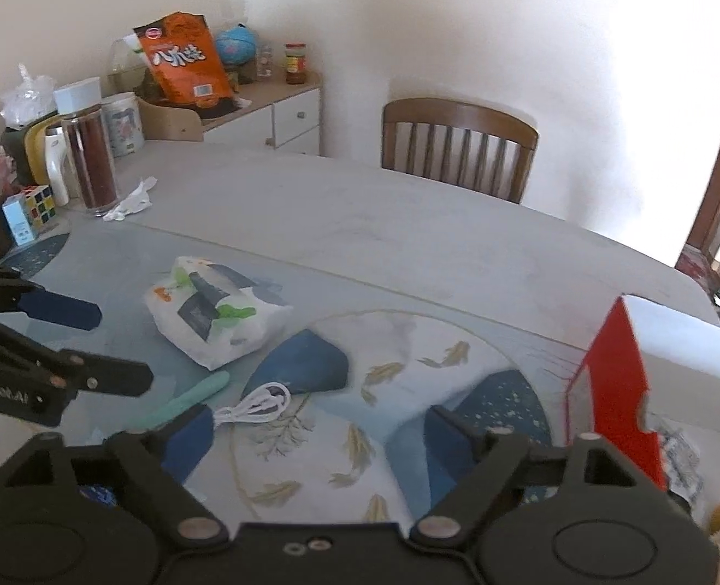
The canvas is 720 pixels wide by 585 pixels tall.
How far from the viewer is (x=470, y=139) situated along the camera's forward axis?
1.134 m

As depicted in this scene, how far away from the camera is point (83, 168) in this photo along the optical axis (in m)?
0.461

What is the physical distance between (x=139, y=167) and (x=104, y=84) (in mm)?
353

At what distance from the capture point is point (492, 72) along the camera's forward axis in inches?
40.34

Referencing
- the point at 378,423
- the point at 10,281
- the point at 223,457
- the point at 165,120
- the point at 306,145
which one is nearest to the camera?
the point at 10,281

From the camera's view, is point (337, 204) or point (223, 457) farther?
point (337, 204)

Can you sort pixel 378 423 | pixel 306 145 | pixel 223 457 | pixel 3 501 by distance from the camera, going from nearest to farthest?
pixel 3 501
pixel 223 457
pixel 378 423
pixel 306 145

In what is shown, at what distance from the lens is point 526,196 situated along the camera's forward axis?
47.48 inches

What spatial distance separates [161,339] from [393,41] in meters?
1.132

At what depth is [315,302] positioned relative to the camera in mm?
388

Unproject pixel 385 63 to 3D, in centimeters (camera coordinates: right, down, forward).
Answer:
(9.3, -71.3, 112.4)

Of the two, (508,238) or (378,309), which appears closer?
(378,309)

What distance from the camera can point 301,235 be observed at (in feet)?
1.578

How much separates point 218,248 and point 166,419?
0.236 m

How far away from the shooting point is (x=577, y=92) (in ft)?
3.135

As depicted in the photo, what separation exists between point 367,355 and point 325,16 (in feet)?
3.918

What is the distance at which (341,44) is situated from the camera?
3.682 feet

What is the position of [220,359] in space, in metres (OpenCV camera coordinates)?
(-0.108, 0.052, 0.301)

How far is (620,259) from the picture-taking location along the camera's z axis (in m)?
0.512

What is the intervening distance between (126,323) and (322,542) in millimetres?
366

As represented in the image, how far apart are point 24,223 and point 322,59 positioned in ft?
3.469

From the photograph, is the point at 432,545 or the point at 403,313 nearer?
the point at 432,545

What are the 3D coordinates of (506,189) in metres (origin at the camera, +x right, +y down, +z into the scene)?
(0.453, -0.318, 1.166)
